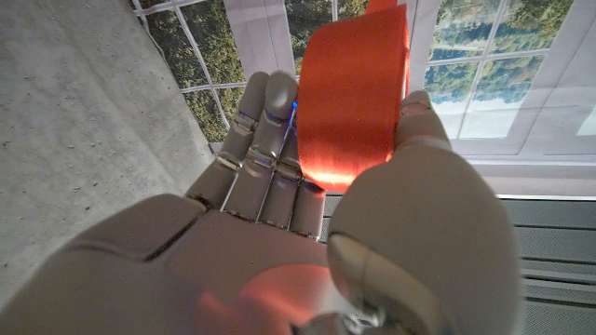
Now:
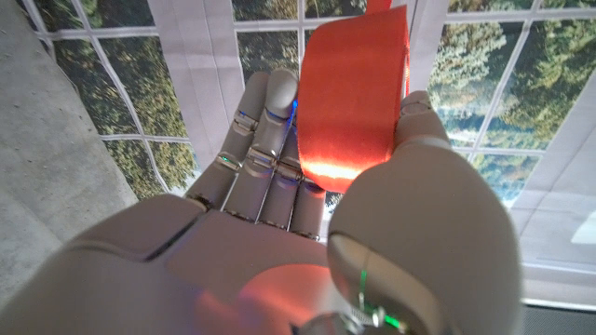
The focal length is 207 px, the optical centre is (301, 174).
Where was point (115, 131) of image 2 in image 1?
[191, 84]
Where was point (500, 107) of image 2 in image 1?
[506, 13]
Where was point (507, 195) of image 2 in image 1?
[515, 97]
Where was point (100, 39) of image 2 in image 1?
[180, 7]
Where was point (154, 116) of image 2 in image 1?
[219, 67]
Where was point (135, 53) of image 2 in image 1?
[205, 15]
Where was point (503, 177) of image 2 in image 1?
[511, 80]
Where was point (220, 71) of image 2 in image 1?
[269, 19]
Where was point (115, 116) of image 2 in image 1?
[191, 71]
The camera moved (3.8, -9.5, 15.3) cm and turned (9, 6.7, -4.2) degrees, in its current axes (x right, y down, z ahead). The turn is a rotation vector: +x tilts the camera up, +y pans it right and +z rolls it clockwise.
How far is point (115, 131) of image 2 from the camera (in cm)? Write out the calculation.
Match in image 1: (191, 84)
Lens distortion: small, but non-square pixels can throw off triangulation
Depth ≈ 50.3 cm
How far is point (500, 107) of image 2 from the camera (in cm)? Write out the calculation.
Match in image 1: (506, 13)
Lens distortion: small, but non-square pixels can throw off triangulation
Depth ≈ 36.1 cm
